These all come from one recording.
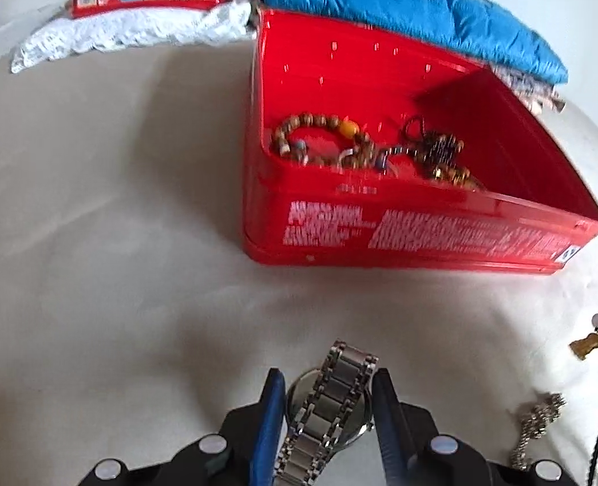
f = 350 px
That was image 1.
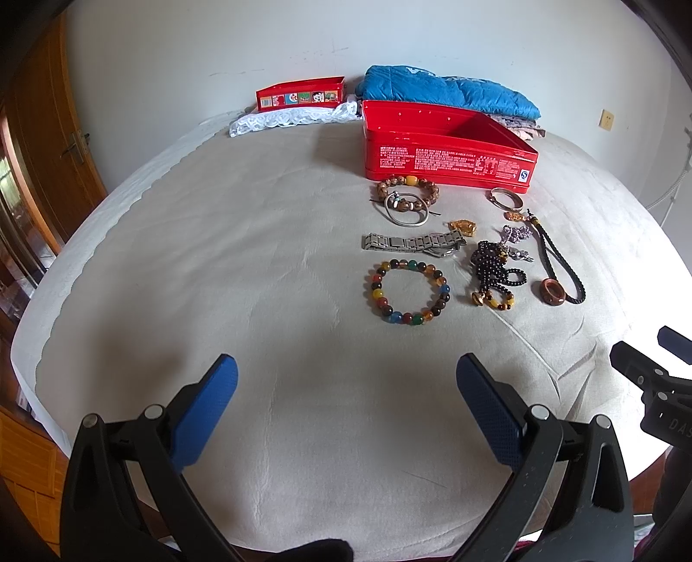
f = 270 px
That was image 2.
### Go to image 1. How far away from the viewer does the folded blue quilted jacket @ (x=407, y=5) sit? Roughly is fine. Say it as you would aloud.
three hundred sixty-two millimetres

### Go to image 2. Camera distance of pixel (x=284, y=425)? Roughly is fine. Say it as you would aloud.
one hundred forty-two millimetres

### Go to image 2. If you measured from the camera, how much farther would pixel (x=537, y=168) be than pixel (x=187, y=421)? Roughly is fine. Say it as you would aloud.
three hundred twenty-eight millimetres

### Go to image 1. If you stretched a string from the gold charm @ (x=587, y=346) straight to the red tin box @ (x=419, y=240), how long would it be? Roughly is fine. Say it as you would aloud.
one hundred twenty-seven millimetres

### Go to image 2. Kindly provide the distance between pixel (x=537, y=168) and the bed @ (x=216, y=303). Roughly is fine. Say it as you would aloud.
five hundred seventy-seven millimetres

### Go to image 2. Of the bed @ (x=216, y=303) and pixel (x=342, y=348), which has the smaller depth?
pixel (x=342, y=348)

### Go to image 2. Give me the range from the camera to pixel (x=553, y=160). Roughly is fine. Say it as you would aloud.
four hundred forty millimetres

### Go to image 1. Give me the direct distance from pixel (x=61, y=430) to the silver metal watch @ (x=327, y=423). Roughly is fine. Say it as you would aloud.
one hundred nineteen millimetres

